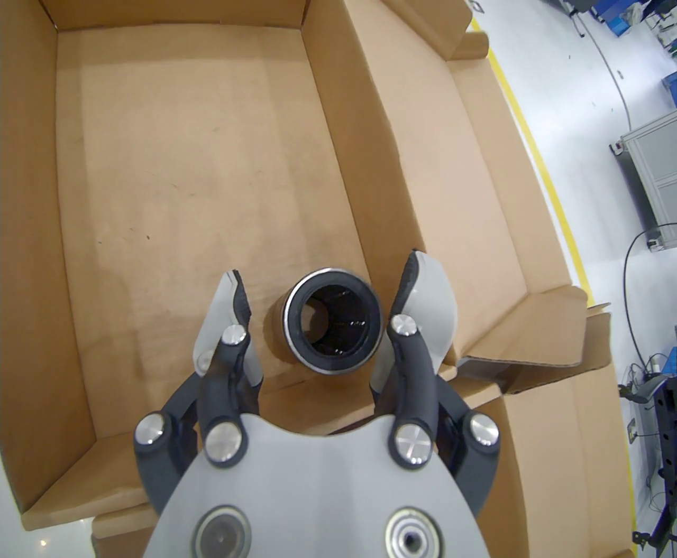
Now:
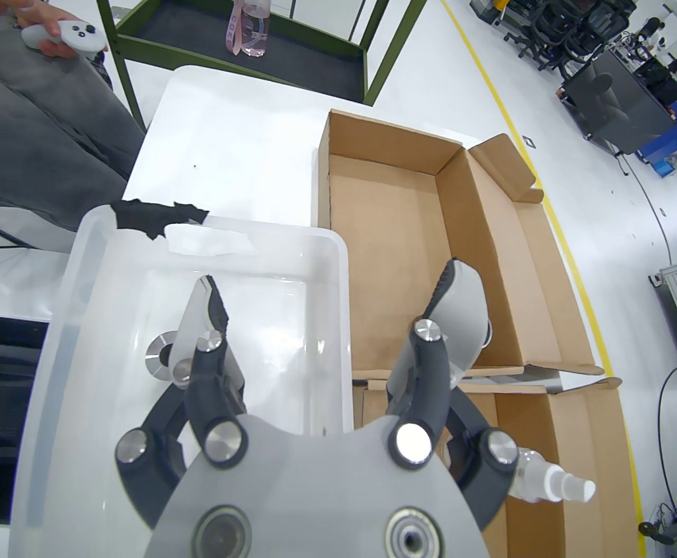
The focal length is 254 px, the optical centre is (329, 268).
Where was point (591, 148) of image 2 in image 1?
[545, 8]
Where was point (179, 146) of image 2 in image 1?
out of view
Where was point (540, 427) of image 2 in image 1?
hidden
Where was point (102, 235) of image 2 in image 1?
out of view
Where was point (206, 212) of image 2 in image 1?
out of view
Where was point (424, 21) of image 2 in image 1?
out of view
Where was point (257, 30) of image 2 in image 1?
out of view
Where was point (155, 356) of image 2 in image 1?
out of view
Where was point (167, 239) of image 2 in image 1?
out of view
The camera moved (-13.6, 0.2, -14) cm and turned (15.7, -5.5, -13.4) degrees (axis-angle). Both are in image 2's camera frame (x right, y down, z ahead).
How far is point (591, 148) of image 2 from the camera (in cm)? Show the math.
Same point in image 1: (545, 8)
Lens distortion: too large to triangulate
Depth: about 224.2 cm
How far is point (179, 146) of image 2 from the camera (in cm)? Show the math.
Same point in image 1: out of view, so can't triangulate
Depth: about 32.4 cm
